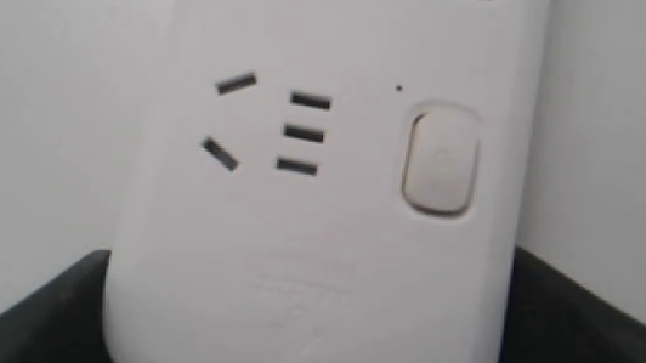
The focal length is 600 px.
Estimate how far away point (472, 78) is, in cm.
10.7
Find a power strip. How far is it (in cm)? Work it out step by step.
Pixel: (310, 265)
Endpoints: (151, 122), (522, 177)
Size in pixels = sqrt((522 - 151)^2 + (177 - 122)^2) = 375 px
Real size: about 6.6 cm
Depth = focal length * real size / size in pixels = 600 * 6.6 / 375 = 10.6 cm
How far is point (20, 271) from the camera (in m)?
0.13
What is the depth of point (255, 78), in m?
0.11
